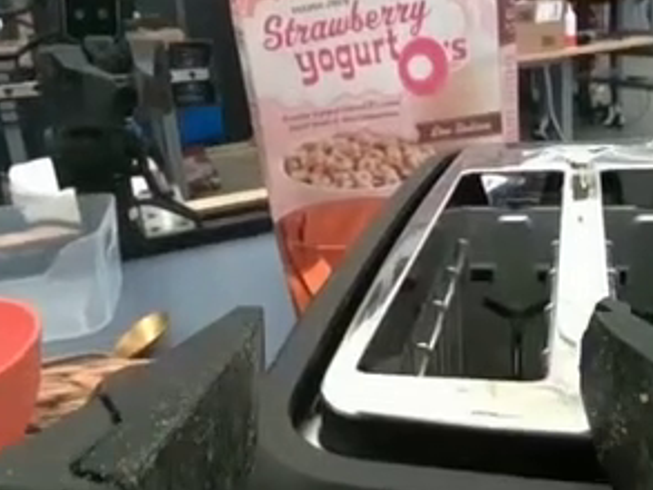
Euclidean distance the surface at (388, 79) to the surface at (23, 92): 10.7 inches
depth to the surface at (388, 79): 20.8 inches
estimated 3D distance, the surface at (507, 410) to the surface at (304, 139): 18.4 inches
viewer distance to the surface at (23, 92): 21.0 inches
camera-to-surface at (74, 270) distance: 21.8 inches
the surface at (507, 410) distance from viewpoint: 4.6 inches
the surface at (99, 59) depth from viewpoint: 21.5 inches
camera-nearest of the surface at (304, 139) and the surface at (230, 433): the surface at (230, 433)
